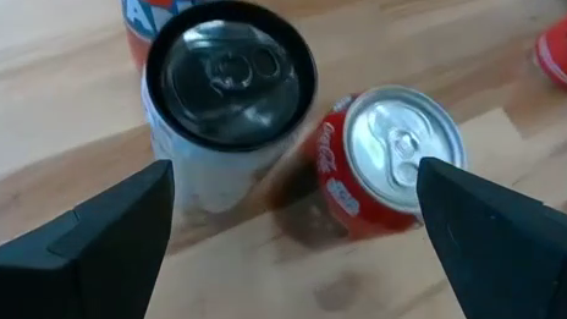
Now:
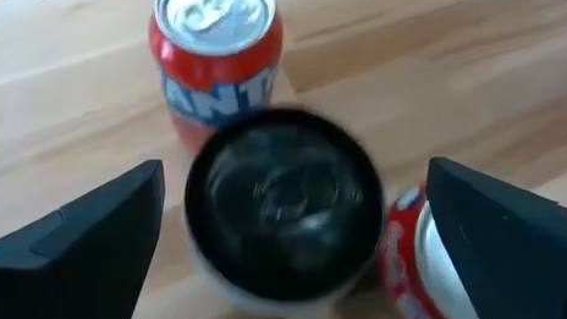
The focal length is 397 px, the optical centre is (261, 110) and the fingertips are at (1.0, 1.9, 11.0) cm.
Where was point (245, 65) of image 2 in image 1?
out of view
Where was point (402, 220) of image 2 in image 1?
[334, 121]
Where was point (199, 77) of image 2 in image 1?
out of view
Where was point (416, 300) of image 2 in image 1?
[341, 183]
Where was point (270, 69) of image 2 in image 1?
out of view
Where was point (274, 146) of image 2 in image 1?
[226, 32]
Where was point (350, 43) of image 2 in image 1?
out of view
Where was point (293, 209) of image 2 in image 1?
[240, 82]
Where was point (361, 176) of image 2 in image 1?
[301, 70]
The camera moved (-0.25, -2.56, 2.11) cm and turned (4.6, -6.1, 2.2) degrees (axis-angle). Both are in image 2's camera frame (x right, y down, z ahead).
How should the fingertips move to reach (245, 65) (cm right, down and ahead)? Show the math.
Same point in image 1: out of view, so can't triangulate
Estimated depth ≈ 17.5 cm
Right of the camera = (x - centre x) · depth / focal length = (245 - 261) · 17.5 / 397 = -0.7 cm
Down from the camera = (y - centre y) · depth / focal length = (65 - 110) · 17.5 / 397 = -2.0 cm
From the fingertips = (right, down, depth) - fingertips = (-0.7, -2.0, 17.5) - (1.0, 1.9, 11.0) = (-1.7, -3.9, 6.5) cm
Between the fingers? no
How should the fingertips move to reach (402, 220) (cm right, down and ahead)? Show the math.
Same point in image 1: (334, 121)
Lens distortion: small
Without the rotation = (334, 121) rotated by (-4.6, 6.1, -2.2) degrees = (380, 150)
Shift in y = 150 - 220 = -70 px
Pixels from centre = 150 - 110 = 40 px
Depth = (focal length · move down - pixels from centre · move ahead) / shift = (397 · (-2.56) - 40 · 2.11) / (-70) = (-1016.32 - 84.4) / (-70) = -1100.72 / (-70) = 15.7 cm
Right of the camera = (x - centre x) · depth / focal length = (402 - 261) · 15.7 / 397 = 5.6 cm
Down from the camera = (y - centre y) · depth / focal length = (220 - 110) · 15.7 / 397 = 4.4 cm
From the fingertips = (right, down, depth) - fingertips = (5.6, 4.4, 15.7) - (1.0, 1.9, 11.0) = (4.6, 2.5, 4.7) cm
Between the fingers? no
